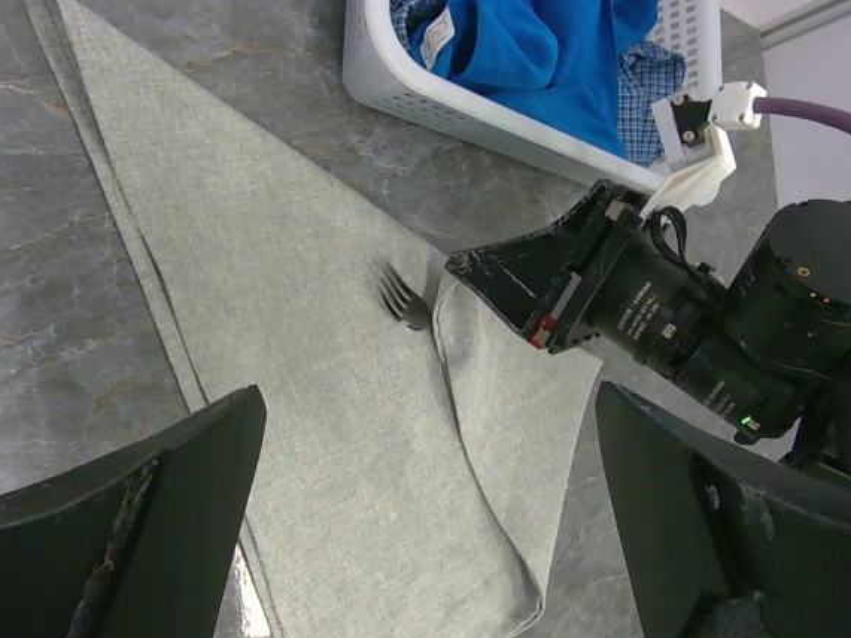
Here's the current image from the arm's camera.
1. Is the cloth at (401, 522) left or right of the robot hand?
From what I can see, left.
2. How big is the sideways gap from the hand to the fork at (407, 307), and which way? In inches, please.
0.7 in to the left, approximately.
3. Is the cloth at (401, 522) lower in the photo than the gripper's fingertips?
Yes.
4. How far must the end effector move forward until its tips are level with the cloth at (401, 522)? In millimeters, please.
Looks like 69 mm.
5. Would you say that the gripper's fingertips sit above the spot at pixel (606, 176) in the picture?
No.
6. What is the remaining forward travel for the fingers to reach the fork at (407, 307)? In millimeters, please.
Close to 189 mm.
